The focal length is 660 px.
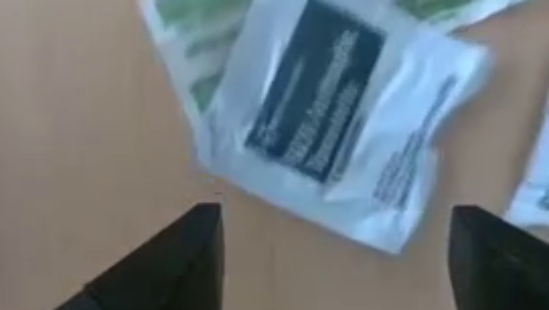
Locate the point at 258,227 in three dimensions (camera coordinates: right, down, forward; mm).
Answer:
(-3, 15, 140)

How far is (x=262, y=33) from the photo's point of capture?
14.0cm

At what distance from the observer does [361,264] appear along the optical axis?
0.15 m

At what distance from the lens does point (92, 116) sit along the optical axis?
0.436 ft

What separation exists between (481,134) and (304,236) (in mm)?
48

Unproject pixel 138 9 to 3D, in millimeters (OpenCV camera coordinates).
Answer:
(-28, -30, 135)

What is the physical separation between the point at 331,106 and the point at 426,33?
29mm

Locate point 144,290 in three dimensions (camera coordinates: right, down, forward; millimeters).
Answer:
(-14, 15, 74)

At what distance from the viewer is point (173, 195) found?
0.448 feet

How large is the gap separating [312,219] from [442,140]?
0.117 ft

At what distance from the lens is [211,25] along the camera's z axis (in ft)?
0.45

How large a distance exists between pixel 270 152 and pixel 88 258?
0.04m

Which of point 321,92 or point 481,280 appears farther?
point 321,92

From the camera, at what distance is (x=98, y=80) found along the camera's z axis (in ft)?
0.44

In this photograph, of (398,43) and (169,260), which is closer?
(169,260)

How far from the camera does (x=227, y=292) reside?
0.455 feet

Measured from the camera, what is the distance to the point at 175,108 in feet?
0.45

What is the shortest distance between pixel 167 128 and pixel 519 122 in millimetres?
83

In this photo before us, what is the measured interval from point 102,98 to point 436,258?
3.20 inches

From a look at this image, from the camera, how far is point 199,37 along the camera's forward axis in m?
0.14
